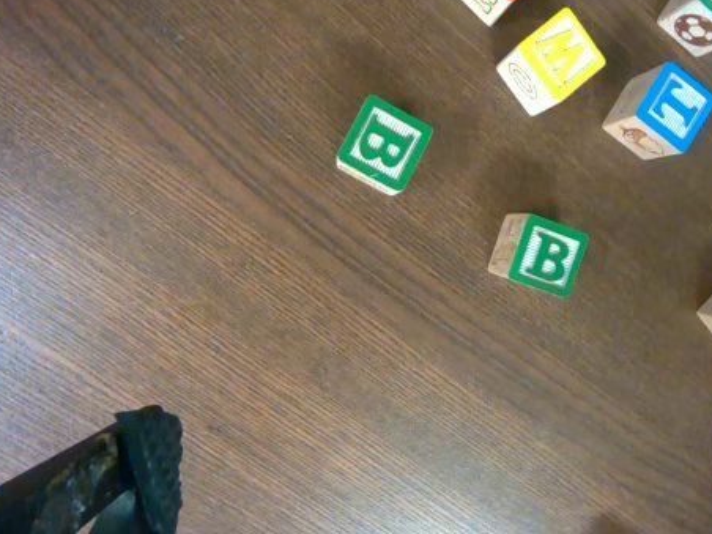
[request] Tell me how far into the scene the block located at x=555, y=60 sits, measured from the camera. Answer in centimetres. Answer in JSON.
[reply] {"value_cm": 21.6}
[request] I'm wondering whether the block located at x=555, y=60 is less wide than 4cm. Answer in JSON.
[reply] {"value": true}
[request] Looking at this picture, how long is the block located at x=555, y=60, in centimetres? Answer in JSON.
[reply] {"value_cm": 4.0}
